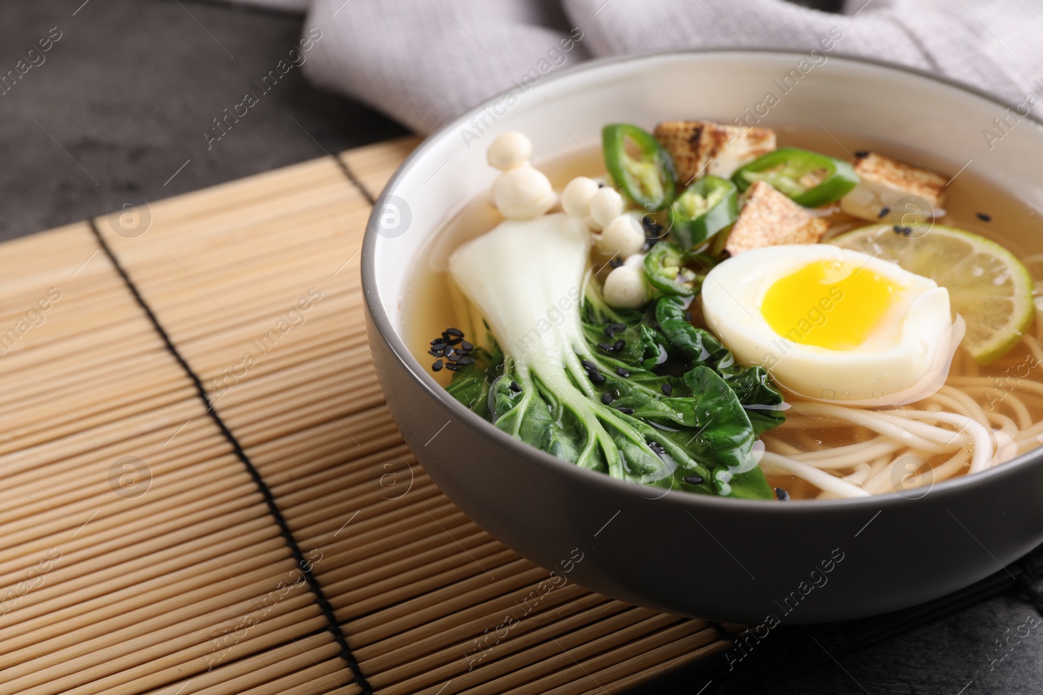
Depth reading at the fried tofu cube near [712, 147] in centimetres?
The camera is 30.7 centimeters from the fried tofu cube near [712, 147].
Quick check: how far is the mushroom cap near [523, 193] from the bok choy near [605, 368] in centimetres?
roughly 4.9 centimeters
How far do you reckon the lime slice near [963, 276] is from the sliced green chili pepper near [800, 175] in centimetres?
Around 4.6 centimeters.
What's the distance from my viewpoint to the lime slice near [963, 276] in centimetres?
I'd estimate 28.9 centimeters.
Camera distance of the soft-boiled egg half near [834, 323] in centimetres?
27.5 centimeters or so.
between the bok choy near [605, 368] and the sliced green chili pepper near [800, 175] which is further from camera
The sliced green chili pepper, it's more distant.
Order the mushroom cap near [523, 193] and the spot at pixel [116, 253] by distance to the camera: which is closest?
That's the mushroom cap near [523, 193].
